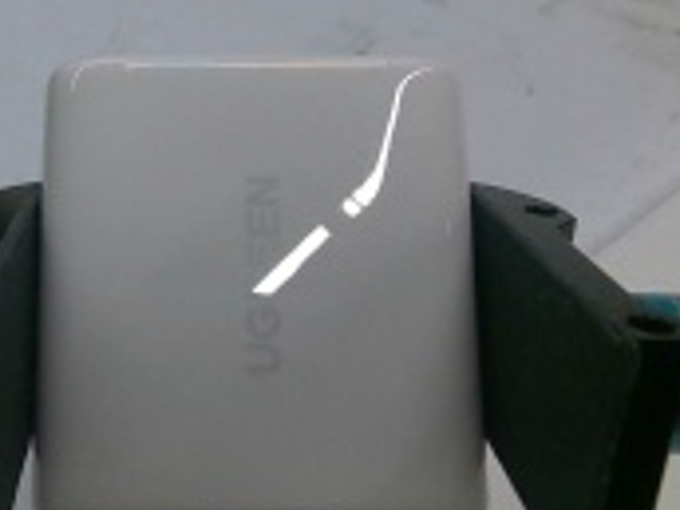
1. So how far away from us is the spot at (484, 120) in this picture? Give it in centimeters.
24.9 cm
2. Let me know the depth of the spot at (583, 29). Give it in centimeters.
26.5 cm
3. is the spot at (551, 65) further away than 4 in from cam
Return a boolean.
True
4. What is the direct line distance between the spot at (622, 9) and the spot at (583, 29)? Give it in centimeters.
1.4 cm
